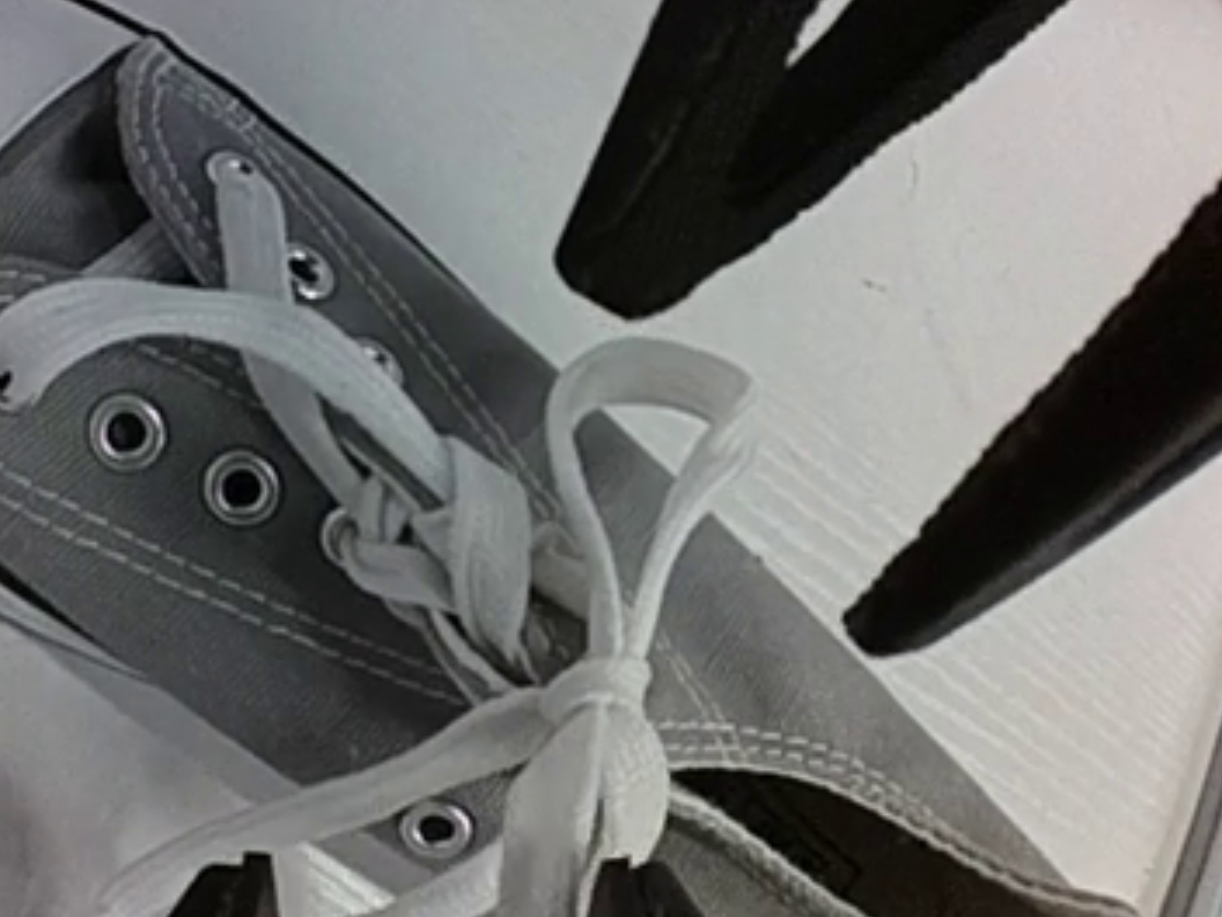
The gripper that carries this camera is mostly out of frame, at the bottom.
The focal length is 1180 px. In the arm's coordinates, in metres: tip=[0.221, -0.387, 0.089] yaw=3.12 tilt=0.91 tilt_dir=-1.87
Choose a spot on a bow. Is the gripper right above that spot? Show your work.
Bow: at (588, 710)
Where the gripper would land: (314, 870)
Error right in the picture ~ 0.018 m
Error up in the picture ~ 0.018 m
Picture right, in the arm's axes = (cos(yaw), sin(yaw)) = (cos(3.12), sin(3.12)) = (-1.000, 0.022)
Picture up, in the arm's axes = (-sin(yaw), cos(yaw)) = (-0.022, -1.000)
Move = error right * picture right + error up * picture up = 0.018 * (-1.000, 0.022) + 0.018 * (-0.022, -1.000) = (-0.018, -0.018) m
Goal = tip + move = (0.221, -0.387) + (-0.018, -0.018) = (0.203, -0.405) m
Length of the move = sqrt((-0.018)**2 + (-0.018)**2) = 0.025 m
Lined up (within 0.02 m)? 0.025 >= 0.02, so no
